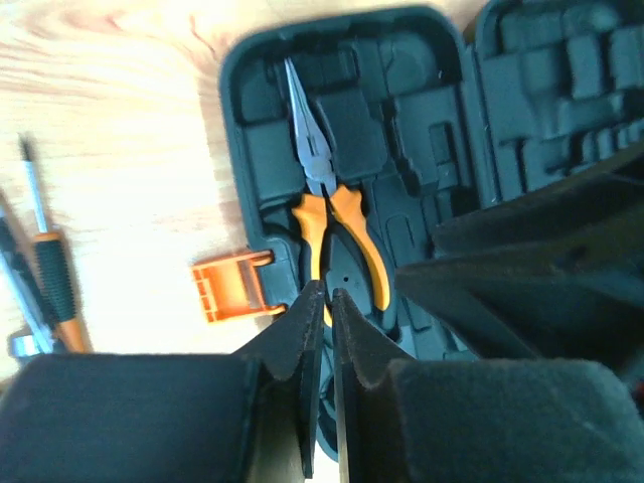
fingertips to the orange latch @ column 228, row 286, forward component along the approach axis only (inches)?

1.8in

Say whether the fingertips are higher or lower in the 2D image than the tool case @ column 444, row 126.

lower

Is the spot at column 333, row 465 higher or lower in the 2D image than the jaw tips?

lower

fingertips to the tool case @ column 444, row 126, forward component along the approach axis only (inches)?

4.9in

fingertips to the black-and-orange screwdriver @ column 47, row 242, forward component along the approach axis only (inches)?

1.7in

